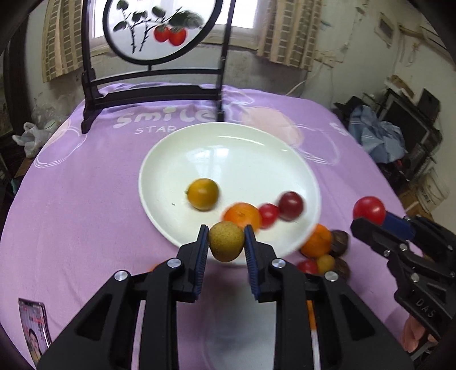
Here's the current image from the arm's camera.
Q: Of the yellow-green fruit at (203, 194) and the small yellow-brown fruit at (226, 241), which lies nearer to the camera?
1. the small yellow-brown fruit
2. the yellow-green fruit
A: 1. the small yellow-brown fruit
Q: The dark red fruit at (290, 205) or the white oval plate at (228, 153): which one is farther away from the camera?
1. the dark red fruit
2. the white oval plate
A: 2. the white oval plate
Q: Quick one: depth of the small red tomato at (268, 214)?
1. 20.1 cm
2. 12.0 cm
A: 1. 20.1 cm
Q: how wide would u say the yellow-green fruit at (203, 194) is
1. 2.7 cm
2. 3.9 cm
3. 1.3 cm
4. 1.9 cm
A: 2. 3.9 cm
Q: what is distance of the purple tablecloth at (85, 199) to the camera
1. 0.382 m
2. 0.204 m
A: 2. 0.204 m
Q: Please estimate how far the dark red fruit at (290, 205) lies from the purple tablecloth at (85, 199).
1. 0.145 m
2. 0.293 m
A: 2. 0.293 m
